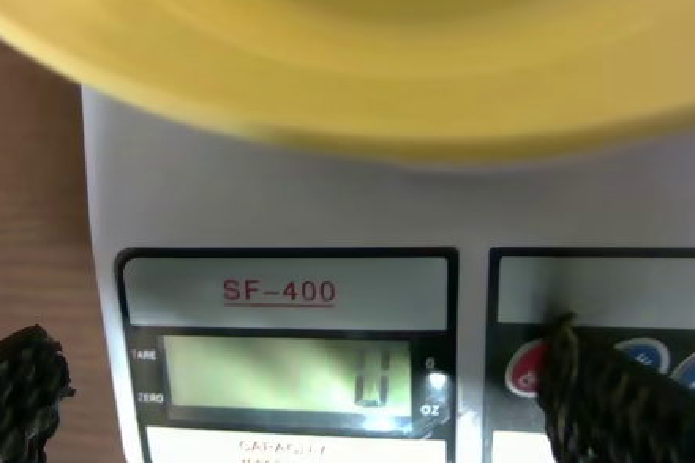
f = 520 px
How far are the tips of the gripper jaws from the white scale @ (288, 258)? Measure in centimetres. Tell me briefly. Measured at the fingertips, my distance to the white scale @ (288, 258) is 2 centimeters.
